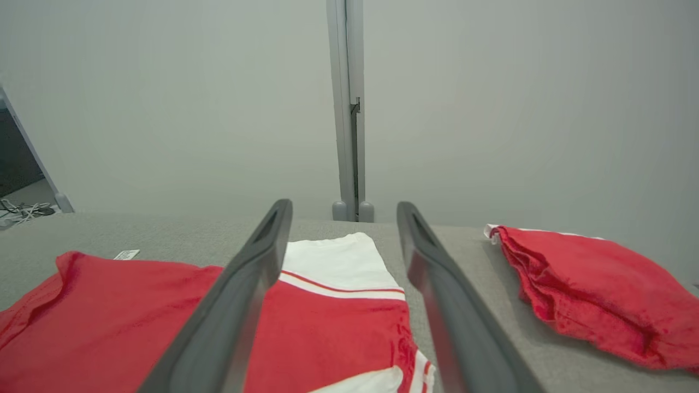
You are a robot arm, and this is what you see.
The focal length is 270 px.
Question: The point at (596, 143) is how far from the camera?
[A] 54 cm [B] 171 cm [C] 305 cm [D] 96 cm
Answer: [A] 54 cm

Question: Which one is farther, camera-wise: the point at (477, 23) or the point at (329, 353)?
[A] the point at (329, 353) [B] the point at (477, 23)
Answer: [B] the point at (477, 23)

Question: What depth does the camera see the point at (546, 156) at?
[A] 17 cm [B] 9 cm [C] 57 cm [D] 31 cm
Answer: [C] 57 cm

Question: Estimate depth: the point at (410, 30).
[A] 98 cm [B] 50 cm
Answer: [B] 50 cm

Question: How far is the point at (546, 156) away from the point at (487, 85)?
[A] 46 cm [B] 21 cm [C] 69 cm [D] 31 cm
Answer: [B] 21 cm

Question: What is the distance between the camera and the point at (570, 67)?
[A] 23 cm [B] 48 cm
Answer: [B] 48 cm

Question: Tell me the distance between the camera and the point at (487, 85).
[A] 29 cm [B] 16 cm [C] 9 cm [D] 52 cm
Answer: [D] 52 cm

